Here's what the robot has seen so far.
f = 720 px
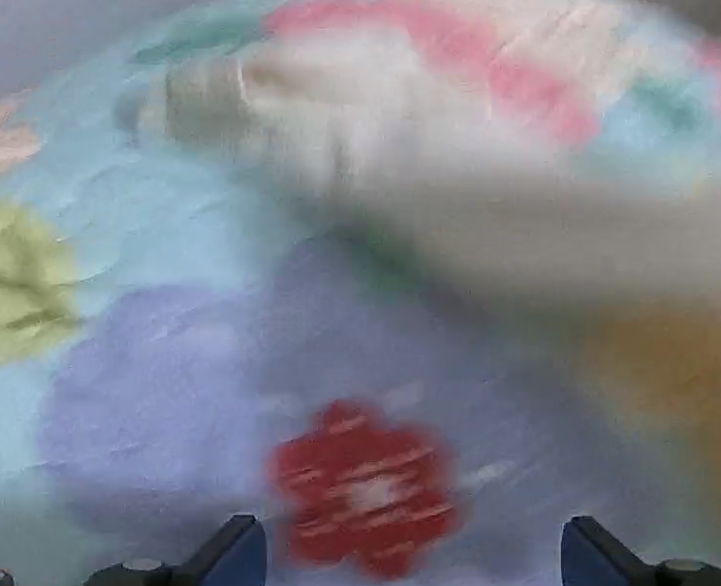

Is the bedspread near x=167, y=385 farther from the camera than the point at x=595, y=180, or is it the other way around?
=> the point at x=595, y=180
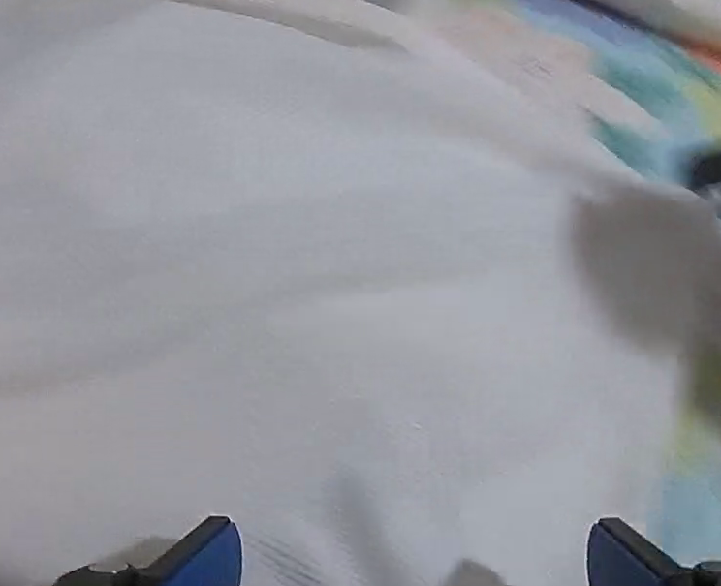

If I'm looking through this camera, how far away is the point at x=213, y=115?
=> about 0.282 m
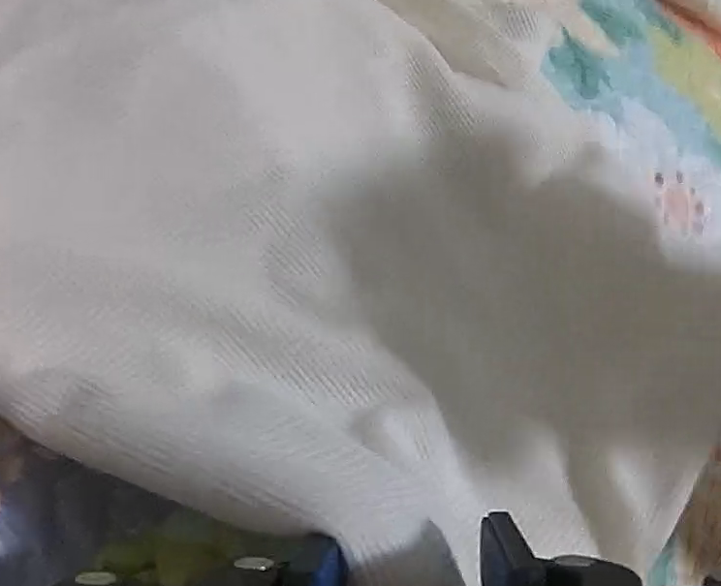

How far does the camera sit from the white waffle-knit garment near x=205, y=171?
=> about 0.241 m
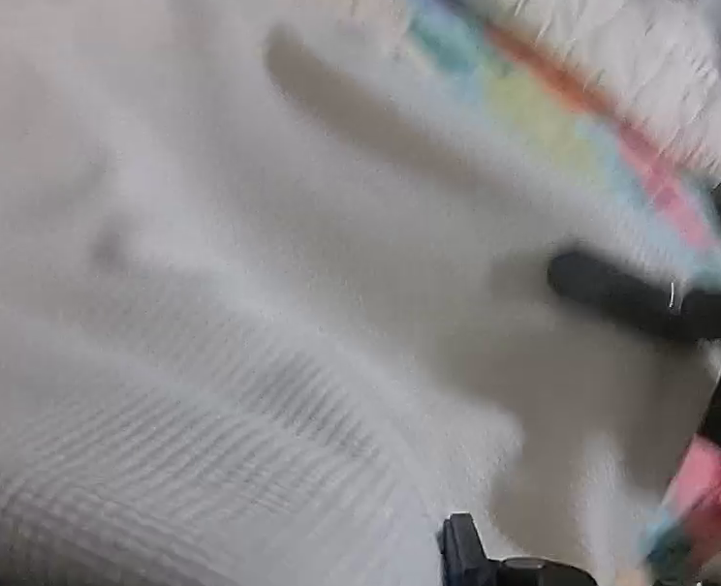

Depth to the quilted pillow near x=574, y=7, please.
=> about 0.653 m
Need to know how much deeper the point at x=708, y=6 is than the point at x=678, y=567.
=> about 0.807 m
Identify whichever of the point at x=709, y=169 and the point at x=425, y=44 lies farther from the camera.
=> the point at x=709, y=169
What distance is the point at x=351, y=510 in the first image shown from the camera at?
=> about 0.161 m
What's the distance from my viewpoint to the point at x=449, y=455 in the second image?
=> about 0.213 m
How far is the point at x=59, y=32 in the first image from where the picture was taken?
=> about 0.656 m
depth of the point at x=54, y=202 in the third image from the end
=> about 0.238 m
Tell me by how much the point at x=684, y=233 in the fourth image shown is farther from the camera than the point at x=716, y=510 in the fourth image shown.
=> about 0.254 m
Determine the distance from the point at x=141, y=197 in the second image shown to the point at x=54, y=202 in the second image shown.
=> about 0.031 m
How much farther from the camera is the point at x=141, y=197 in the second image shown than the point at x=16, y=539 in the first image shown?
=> 0.113 m
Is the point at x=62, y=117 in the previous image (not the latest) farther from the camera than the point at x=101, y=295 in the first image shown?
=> yes
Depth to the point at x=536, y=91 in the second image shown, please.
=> about 0.405 m
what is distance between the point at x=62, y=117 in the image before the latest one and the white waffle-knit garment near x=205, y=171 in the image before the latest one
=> about 0.053 m
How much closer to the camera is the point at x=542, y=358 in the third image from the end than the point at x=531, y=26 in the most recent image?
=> 0.379 m
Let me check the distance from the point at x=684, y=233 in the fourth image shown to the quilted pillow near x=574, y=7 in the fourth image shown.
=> about 0.250 m
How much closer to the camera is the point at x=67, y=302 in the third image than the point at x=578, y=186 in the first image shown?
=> 0.071 m
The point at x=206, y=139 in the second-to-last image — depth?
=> about 0.244 m
